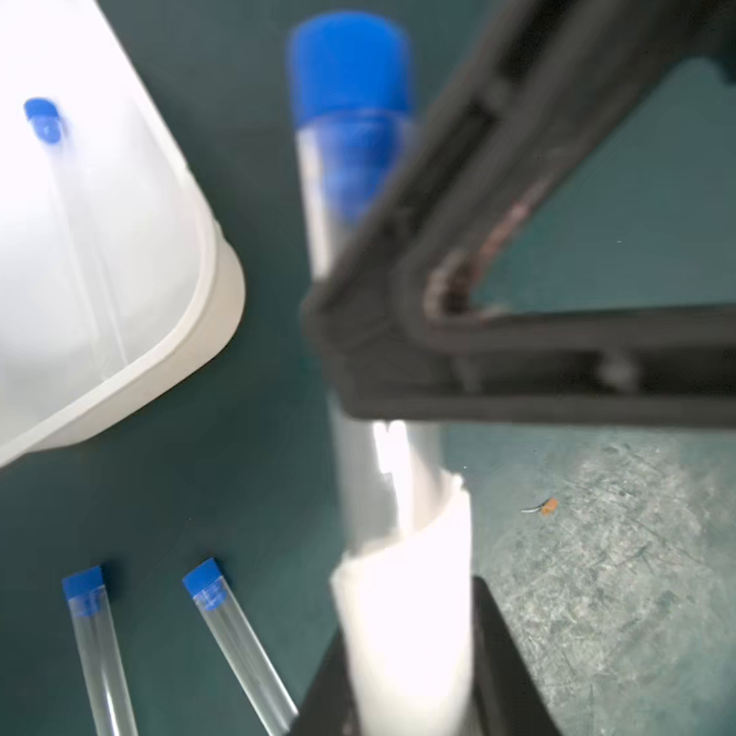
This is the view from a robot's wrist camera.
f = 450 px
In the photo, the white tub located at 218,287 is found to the left of the gripper.
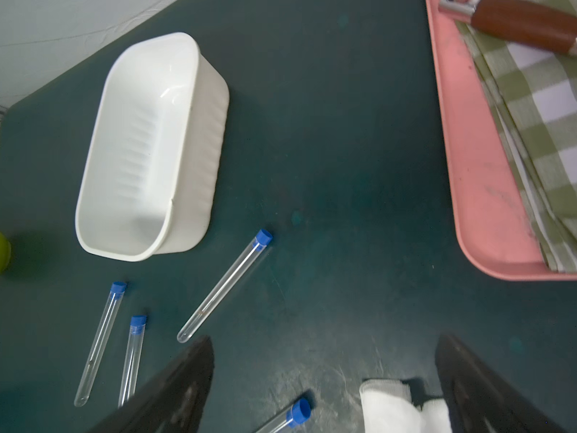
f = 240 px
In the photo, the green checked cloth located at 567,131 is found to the right of the gripper.
